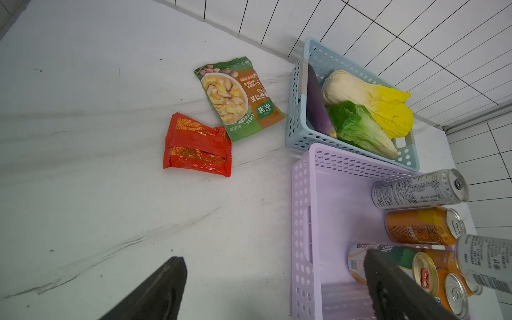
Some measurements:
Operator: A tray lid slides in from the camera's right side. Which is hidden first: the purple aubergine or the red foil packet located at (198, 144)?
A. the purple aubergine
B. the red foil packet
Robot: A.
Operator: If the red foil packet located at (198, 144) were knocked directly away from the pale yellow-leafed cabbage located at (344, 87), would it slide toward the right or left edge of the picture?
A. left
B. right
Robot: A.
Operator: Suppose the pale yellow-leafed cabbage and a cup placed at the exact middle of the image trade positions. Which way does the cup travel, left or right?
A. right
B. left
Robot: A.
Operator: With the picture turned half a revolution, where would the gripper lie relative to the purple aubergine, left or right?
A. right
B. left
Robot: A.
